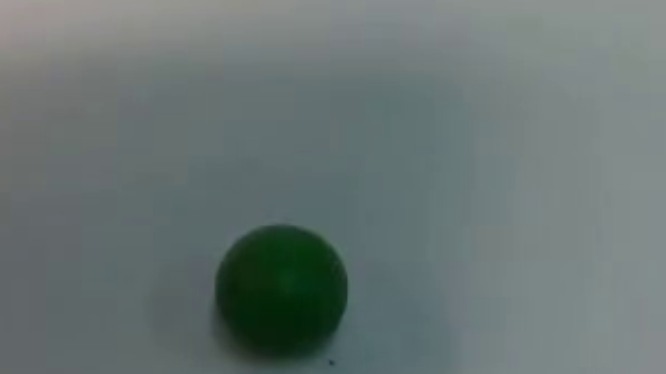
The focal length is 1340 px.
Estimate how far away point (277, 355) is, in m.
0.455
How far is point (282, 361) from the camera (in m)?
0.455
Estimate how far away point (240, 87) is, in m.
0.542
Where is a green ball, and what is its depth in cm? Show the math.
Position in the image: (279, 286)
Endpoints: (215, 292), (346, 292)
Size in the image = 346 − 215 = 131 px
Actual size ≈ 4.3 cm
Depth = focal length × actual size ÷ size in the image = 1340 × 4.3 ÷ 131 = 44.0 cm
